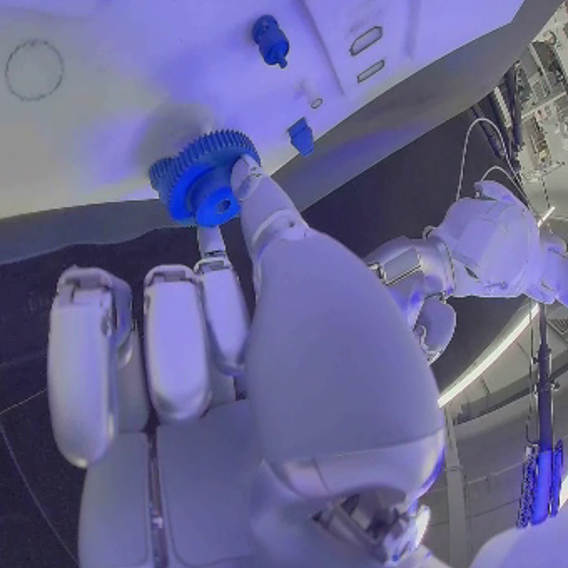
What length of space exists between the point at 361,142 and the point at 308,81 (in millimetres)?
241

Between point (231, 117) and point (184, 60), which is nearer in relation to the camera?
point (184, 60)

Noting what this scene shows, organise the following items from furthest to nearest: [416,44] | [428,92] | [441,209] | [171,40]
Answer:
[441,209]
[428,92]
[416,44]
[171,40]

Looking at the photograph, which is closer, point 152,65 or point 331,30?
point 152,65

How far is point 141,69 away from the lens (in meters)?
0.067

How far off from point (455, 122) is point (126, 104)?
741 millimetres

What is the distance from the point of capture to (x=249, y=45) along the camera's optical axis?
0.289 ft

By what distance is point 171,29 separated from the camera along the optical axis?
6.0 cm

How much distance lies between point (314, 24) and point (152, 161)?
122 mm

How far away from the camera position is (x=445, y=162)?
1.656ft

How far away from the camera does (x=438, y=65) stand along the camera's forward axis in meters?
0.173

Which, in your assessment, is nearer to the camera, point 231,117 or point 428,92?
point 231,117

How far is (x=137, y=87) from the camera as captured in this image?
0.244ft

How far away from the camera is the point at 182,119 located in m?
0.112

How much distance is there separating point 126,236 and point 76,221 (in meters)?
0.074

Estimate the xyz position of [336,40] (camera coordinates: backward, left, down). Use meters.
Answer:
(-0.099, -0.032, -0.112)

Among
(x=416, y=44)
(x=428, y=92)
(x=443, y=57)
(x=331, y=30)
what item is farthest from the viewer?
(x=428, y=92)

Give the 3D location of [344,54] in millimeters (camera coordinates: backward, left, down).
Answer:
(-112, -41, -117)

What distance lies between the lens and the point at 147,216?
0.198m

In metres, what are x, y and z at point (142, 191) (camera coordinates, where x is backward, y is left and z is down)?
(-0.152, 0.113, -0.058)

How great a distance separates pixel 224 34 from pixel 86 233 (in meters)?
0.174

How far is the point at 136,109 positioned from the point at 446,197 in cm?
71.1

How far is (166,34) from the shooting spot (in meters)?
0.060
